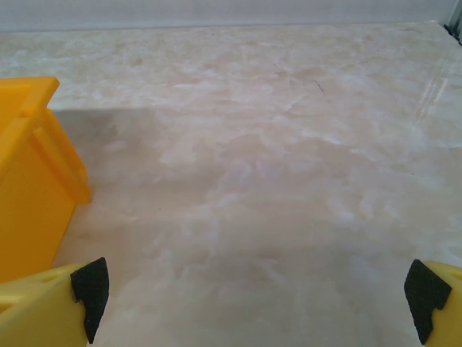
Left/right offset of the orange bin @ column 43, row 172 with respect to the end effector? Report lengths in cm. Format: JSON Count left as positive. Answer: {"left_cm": 11.7}
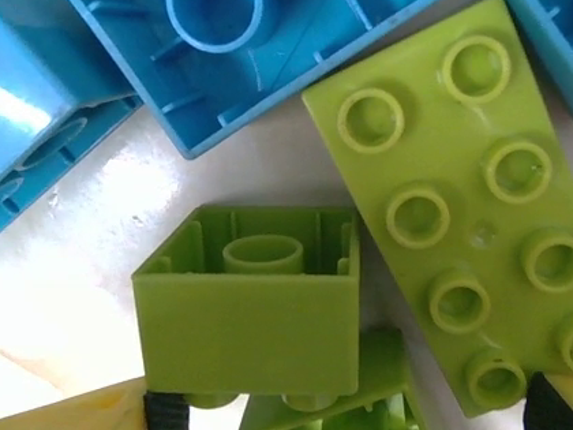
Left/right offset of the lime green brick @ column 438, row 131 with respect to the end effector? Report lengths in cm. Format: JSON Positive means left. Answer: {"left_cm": -1.2}
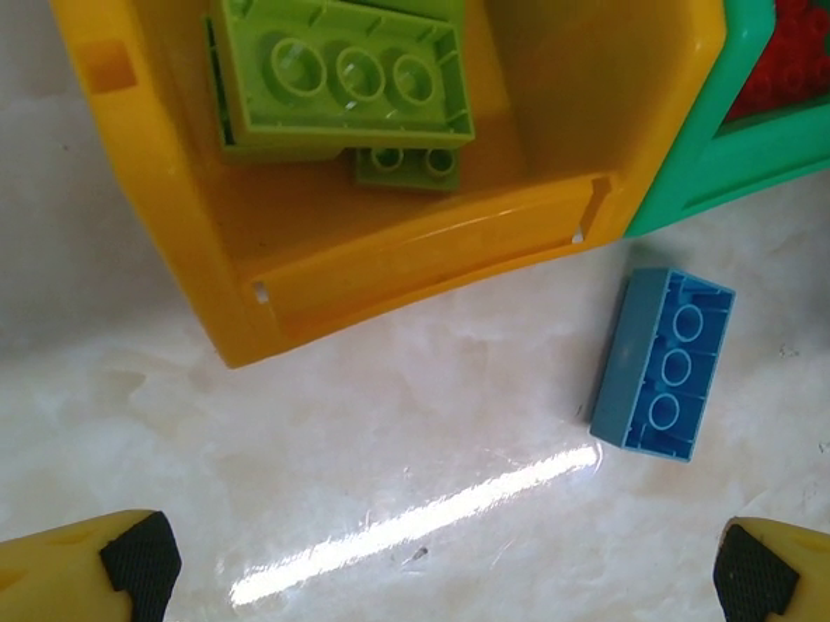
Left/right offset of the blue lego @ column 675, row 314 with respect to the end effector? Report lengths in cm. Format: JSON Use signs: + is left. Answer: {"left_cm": -8.0}
